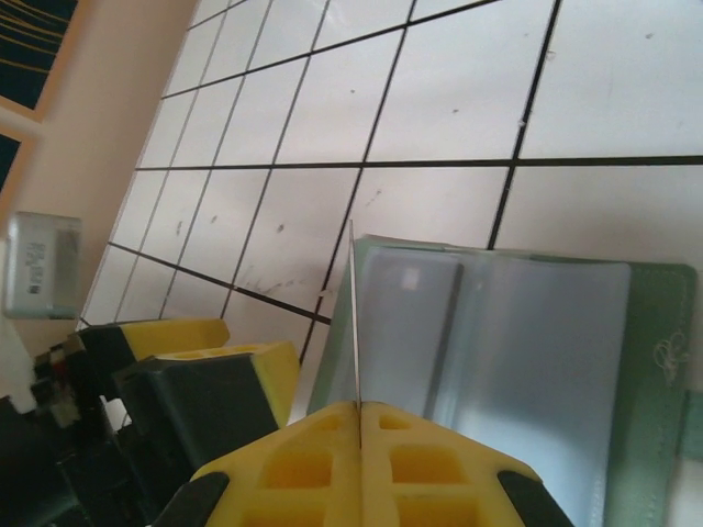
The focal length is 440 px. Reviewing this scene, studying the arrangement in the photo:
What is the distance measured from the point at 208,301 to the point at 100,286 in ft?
0.85

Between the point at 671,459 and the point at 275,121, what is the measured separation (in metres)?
0.33

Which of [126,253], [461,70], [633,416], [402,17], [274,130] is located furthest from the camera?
[126,253]

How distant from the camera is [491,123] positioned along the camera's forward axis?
221 mm

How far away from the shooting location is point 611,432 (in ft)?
0.49

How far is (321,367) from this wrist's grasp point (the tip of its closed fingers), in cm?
16.1

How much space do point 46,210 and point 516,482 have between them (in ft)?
2.14

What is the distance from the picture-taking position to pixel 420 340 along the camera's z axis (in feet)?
0.69

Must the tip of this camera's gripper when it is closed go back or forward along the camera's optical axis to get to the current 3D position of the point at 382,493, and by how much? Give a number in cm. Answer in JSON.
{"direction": "back", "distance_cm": 3.4}

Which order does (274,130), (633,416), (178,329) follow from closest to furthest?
(633,416) → (178,329) → (274,130)

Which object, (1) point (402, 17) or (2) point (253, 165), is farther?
(2) point (253, 165)

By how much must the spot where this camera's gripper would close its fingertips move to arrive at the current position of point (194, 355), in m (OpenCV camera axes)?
(-0.064, 0.000, 0.079)

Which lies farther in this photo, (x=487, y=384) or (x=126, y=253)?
(x=126, y=253)

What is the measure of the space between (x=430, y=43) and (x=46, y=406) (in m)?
0.27

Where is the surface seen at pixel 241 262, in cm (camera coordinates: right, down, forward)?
(-8.5, -0.4, 33.7)

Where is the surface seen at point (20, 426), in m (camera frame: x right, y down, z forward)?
(-0.128, 0.061, 0.166)

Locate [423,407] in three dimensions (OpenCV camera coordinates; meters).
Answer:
(0.033, 0.064, 0.198)

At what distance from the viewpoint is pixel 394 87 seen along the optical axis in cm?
27.6

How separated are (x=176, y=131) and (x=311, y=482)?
1.673 ft

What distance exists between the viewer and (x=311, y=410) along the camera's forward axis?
247 millimetres

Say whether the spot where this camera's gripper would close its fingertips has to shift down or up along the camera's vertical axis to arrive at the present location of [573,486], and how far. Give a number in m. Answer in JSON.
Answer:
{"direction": "down", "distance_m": 0.043}

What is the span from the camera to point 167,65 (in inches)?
23.00

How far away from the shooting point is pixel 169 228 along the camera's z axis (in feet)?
1.44

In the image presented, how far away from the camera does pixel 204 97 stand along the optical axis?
47.2cm

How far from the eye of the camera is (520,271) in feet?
0.62

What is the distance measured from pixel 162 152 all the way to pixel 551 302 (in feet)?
1.57

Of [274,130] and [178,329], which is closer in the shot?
[178,329]
